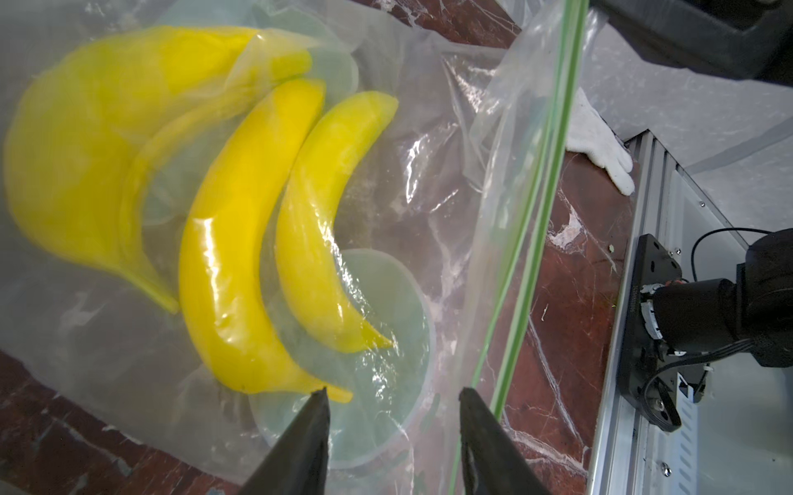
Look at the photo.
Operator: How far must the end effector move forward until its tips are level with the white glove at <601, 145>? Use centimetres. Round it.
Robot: 31
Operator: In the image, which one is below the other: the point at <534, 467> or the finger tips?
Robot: the point at <534, 467>
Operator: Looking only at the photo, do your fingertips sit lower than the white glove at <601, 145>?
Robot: yes
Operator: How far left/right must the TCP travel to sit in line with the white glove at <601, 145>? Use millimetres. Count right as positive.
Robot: 263
